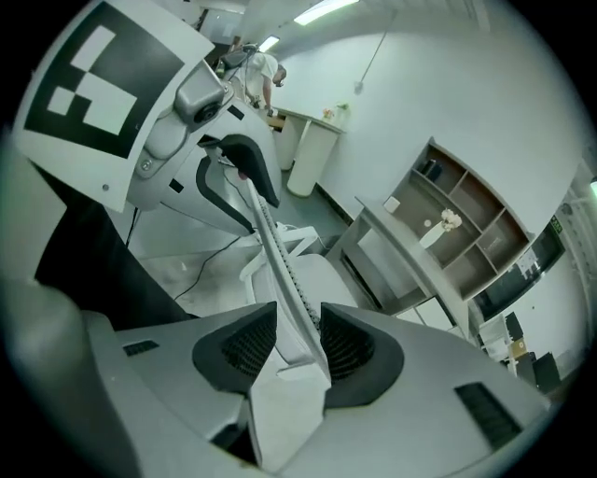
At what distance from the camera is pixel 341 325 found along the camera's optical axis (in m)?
0.07

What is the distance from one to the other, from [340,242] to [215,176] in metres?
1.27

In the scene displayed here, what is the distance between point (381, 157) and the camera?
1016mm

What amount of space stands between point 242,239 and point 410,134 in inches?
56.93

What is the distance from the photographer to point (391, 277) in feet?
3.28

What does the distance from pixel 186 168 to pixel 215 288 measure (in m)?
0.90

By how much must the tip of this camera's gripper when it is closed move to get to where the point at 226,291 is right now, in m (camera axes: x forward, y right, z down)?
(0.686, -0.447, 0.291)

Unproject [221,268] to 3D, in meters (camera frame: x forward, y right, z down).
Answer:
(0.802, -0.481, 0.196)

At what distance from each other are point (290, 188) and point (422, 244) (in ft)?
4.13

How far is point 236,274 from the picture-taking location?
2.930 ft

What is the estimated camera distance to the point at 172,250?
587 millimetres

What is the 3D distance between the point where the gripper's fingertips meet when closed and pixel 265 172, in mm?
117

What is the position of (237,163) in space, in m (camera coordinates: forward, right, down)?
(0.140, -0.069, -0.082)

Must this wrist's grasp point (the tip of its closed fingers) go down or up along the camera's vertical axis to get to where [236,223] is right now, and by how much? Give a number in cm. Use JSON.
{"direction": "up", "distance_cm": 6.6}

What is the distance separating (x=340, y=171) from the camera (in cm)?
141.6

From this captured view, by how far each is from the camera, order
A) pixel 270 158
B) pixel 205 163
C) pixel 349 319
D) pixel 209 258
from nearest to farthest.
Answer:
pixel 349 319
pixel 205 163
pixel 270 158
pixel 209 258

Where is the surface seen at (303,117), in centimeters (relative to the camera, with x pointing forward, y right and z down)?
(102.4, 4.4, -106.2)

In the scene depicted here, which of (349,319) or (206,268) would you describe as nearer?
(349,319)

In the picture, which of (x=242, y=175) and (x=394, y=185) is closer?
(x=242, y=175)

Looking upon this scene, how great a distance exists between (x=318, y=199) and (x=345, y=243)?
681 mm

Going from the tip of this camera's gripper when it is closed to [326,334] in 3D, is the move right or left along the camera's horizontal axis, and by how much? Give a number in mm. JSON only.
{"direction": "right", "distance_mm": 25}

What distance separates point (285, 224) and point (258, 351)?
40.14 inches

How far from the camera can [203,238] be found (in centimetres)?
70.5

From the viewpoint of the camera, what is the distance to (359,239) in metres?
1.21

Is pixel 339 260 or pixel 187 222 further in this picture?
pixel 339 260

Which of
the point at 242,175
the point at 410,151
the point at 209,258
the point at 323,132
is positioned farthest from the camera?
the point at 323,132

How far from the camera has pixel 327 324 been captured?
83 mm
